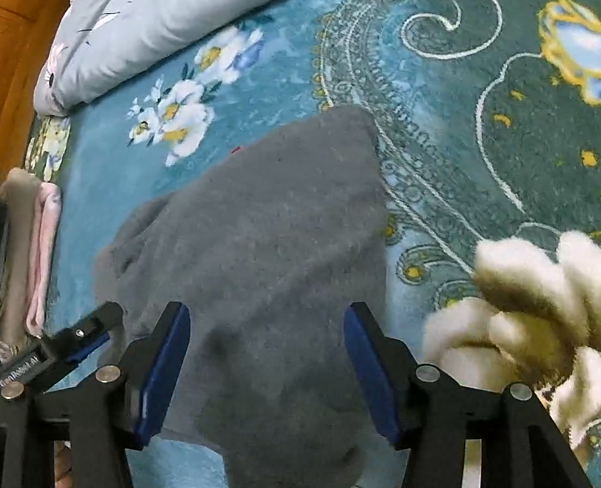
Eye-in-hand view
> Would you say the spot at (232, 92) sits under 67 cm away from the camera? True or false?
true
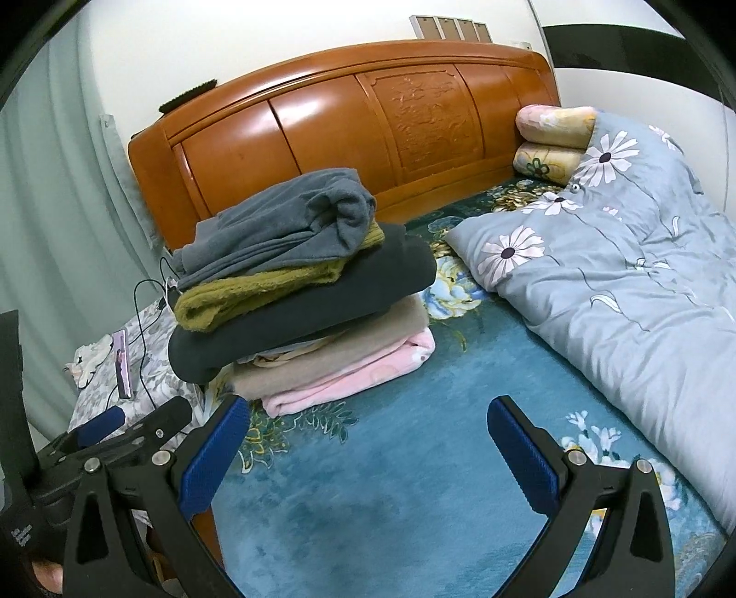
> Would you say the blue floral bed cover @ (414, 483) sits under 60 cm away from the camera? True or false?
true
